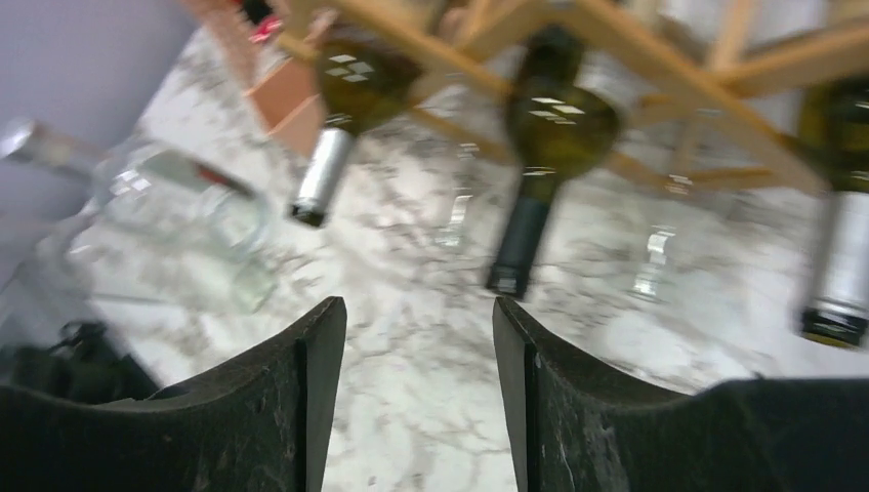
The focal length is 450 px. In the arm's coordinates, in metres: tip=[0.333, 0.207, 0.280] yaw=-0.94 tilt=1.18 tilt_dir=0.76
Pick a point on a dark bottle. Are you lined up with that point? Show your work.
Dark bottle: at (834, 115)
Spot straight below the gripper: (530, 351)
Gap right in the picture ≈ 0.175 m
Gap up in the picture ≈ 0.096 m
Picture right, in the arm's axes = (cos(yaw), sin(yaw)) = (cos(-0.94), sin(-0.94)) = (0.590, -0.808)
Picture up, in the arm's axes = (-sin(yaw), cos(yaw)) = (0.808, 0.590)
Move = gap right * picture right + gap up * picture up = 0.175 * (0.590, -0.808) + 0.096 * (0.808, 0.590) = (0.181, -0.085) m
Goal = tip + move = (0.333, 0.207) + (0.181, -0.085) = (0.514, 0.122) m
Distance to move = sqrt(0.181^2 + (-0.085)^2) = 0.200 m
Lined up (within 0.02 m)? 0.200 >= 0.02, so no
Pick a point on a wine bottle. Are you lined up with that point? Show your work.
Wine bottle: at (563, 120)
Spot straight below the gripper: (530, 351)
Gap right in the picture ≈ 0.050 m
Gap up in the picture ≈ 0.111 m
Picture right, in the arm's axes = (cos(yaw), sin(yaw)) = (cos(-0.94), sin(-0.94)) = (0.590, -0.808)
Picture up, in the arm's axes = (-sin(yaw), cos(yaw)) = (0.808, 0.590)
Move = gap right * picture right + gap up * picture up = 0.050 * (0.590, -0.808) + 0.111 * (0.808, 0.590) = (0.119, 0.025) m
Goal = tip + move = (0.333, 0.207) + (0.119, 0.025) = (0.452, 0.232) m
Distance to move = sqrt(0.119^2 + 0.025^2) = 0.122 m
Lined up (within 0.02 m)? 0.122 >= 0.02, so no
